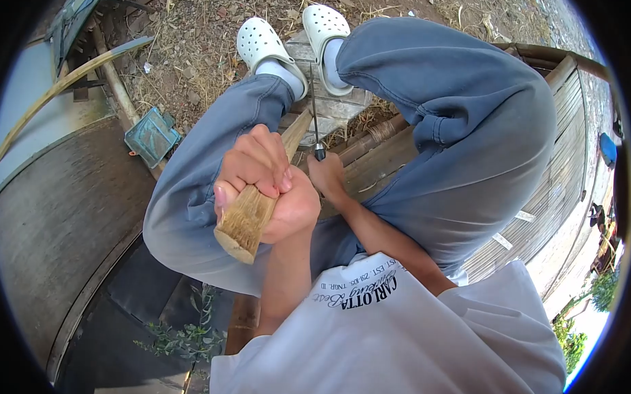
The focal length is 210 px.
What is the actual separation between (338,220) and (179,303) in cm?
95.9

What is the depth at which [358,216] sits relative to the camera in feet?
1.165

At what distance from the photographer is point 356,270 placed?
30.6 cm

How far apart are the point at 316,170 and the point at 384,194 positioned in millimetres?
144

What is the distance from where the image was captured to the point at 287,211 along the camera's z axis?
0.453 ft

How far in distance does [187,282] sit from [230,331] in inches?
26.67

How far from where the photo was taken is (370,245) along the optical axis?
1.074ft

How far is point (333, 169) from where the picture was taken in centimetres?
40.7

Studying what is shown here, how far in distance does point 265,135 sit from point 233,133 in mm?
236

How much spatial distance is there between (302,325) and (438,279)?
191 mm

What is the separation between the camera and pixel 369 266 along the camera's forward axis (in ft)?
0.963

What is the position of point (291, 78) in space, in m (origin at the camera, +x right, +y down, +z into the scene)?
(-0.057, -0.284, 0.444)

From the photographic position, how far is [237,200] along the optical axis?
0.365ft

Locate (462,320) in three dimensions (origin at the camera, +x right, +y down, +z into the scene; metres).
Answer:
(0.138, 0.116, 0.133)

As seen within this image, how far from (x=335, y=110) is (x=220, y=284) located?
49.3 centimetres

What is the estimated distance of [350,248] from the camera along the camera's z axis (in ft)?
1.240

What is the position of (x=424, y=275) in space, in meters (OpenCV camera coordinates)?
(0.152, 0.110, 0.248)

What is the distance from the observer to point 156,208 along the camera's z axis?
9.39 inches
